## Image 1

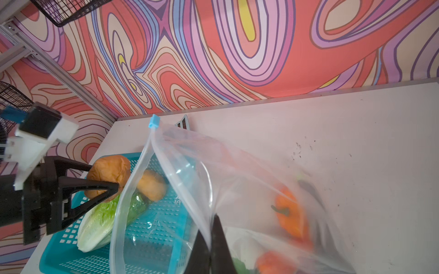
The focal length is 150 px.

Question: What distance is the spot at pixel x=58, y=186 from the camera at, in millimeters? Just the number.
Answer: 191

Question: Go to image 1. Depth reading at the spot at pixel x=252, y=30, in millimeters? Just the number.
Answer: 396

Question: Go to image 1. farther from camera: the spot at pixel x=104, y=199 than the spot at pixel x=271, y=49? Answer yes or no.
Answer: No

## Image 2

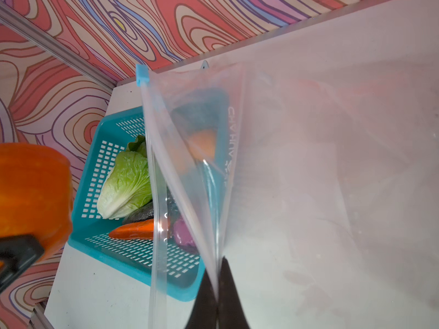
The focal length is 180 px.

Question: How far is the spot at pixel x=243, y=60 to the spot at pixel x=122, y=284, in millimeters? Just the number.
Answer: 530

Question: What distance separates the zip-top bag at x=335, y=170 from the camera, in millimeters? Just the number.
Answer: 260

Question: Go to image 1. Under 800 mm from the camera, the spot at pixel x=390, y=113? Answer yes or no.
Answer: Yes

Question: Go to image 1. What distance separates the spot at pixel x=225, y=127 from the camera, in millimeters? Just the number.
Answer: 510

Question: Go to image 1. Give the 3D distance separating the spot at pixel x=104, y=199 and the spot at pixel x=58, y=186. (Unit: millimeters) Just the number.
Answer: 70

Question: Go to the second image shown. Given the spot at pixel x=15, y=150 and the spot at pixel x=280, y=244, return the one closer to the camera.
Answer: spot at pixel x=15, y=150

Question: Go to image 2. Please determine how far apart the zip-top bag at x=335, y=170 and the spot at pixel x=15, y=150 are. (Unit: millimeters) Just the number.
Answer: 331

